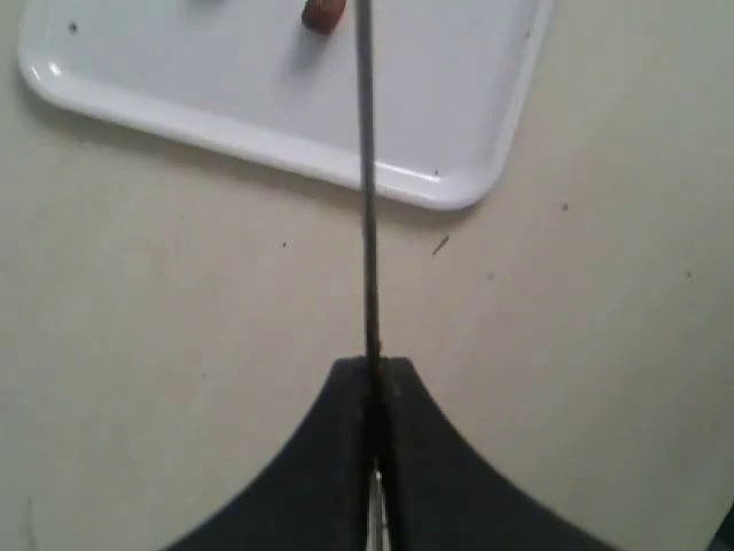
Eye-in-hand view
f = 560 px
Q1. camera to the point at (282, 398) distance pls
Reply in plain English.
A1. From the lens, the point at (282, 398) is about 31.1 cm away.

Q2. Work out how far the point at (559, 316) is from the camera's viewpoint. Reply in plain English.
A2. Seen from the camera, the point at (559, 316) lies at a depth of 30.6 cm.

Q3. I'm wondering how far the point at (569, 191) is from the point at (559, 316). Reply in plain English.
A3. Measured point to point, the point at (559, 316) and the point at (569, 191) are 6.7 cm apart.

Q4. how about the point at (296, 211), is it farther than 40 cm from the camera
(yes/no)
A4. No

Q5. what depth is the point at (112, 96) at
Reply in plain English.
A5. The point at (112, 96) has a depth from the camera of 28.8 cm.

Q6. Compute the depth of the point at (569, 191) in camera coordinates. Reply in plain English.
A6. Measured from the camera, the point at (569, 191) is 29.8 cm away.

